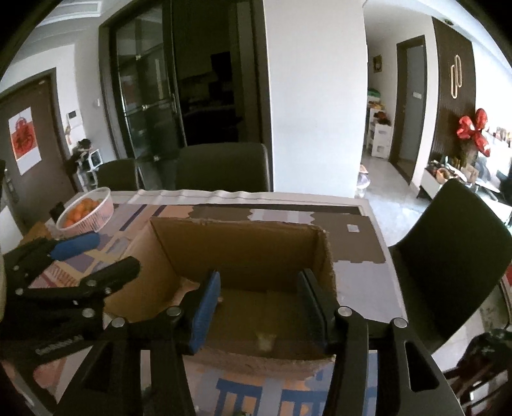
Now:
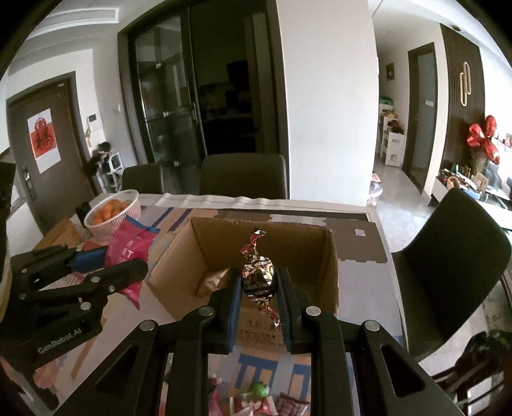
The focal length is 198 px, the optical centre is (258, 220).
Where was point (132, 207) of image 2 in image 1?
[102, 206]
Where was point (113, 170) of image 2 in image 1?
[92, 168]
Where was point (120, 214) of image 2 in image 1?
[90, 214]
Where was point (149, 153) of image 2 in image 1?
[128, 148]
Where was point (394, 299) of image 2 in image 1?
[396, 306]
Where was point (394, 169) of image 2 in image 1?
[380, 160]
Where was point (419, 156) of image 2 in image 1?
[407, 148]
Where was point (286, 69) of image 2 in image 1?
[270, 56]
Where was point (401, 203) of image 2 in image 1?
[389, 194]
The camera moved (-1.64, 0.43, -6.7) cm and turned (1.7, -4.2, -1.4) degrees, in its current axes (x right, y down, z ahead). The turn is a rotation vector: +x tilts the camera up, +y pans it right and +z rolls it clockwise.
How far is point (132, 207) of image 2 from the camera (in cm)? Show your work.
Same point in image 1: (102, 206)
Lens distortion: too large to triangulate
Depth ≈ 59.2 cm
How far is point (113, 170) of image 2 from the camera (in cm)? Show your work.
Same point in image 1: (92, 168)
Lens distortion: too large to triangulate
Depth ≈ 168.4 cm
